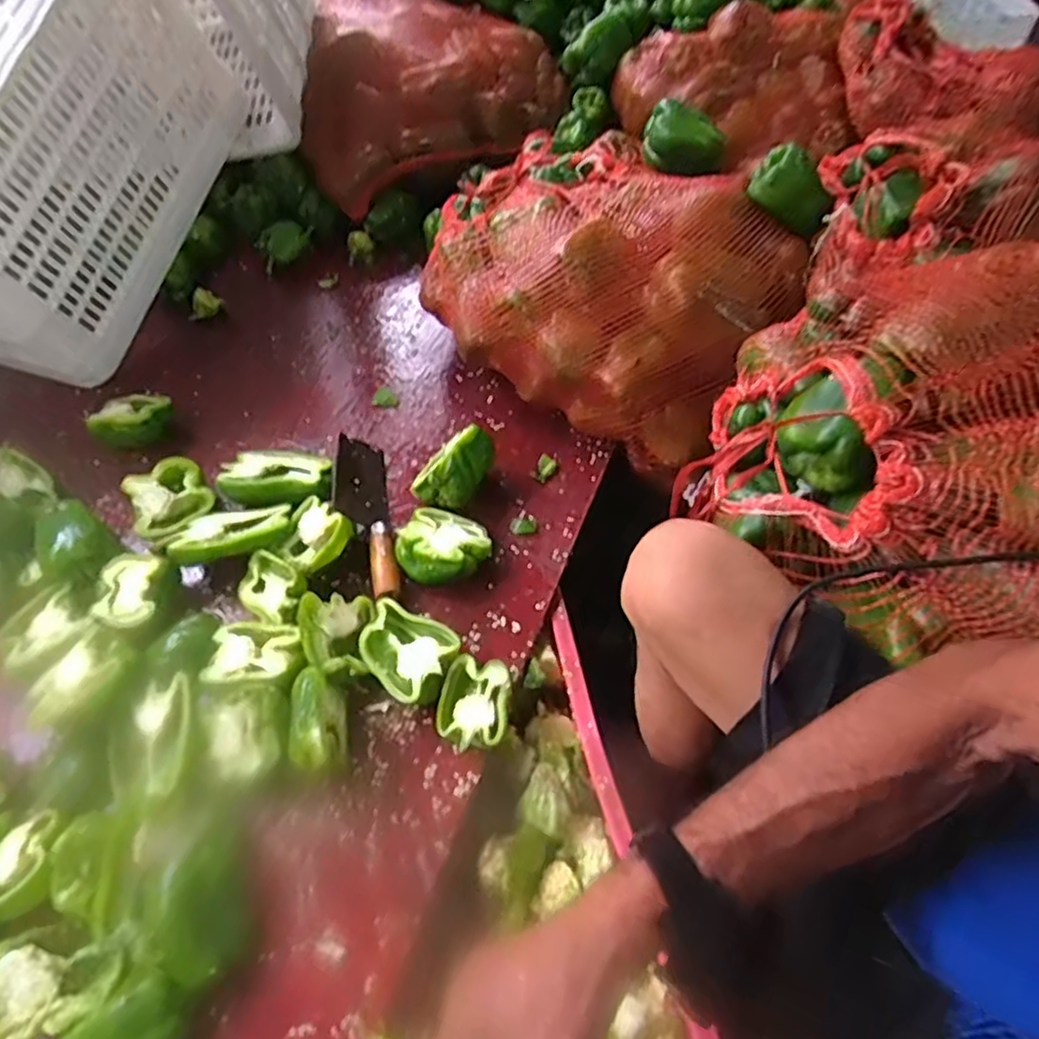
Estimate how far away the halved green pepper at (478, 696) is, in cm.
61.4
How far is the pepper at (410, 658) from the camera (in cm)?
65.0
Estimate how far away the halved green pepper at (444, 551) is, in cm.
71.5
